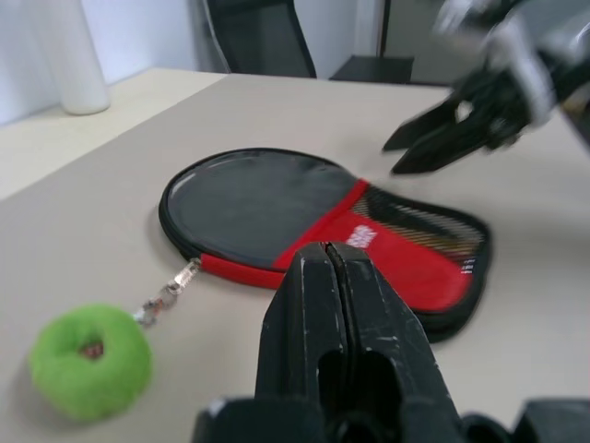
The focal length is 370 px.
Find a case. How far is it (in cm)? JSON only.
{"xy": [277, 204], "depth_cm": 32.1}
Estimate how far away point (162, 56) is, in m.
0.809
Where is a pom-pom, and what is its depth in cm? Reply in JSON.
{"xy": [89, 363], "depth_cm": 18.2}
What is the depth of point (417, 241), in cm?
27.9
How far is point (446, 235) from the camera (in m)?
0.285
